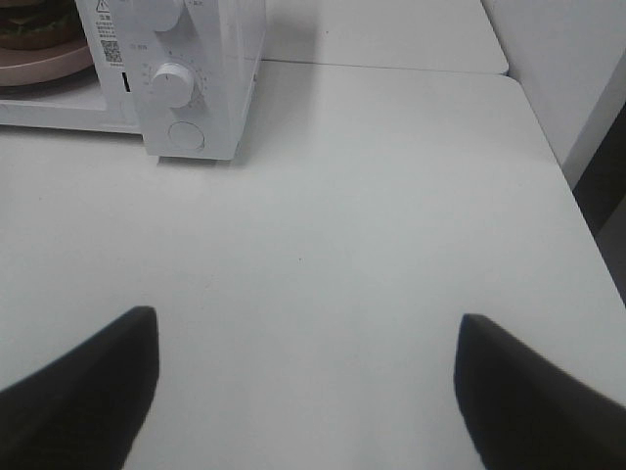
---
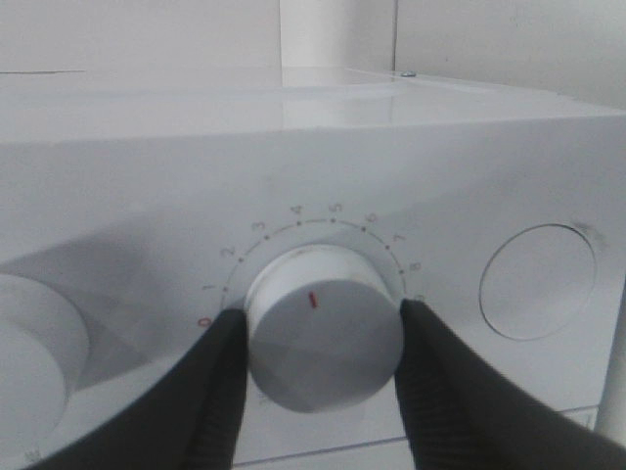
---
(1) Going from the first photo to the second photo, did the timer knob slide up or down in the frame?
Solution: Down.
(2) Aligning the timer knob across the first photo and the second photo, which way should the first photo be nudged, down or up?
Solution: Down.
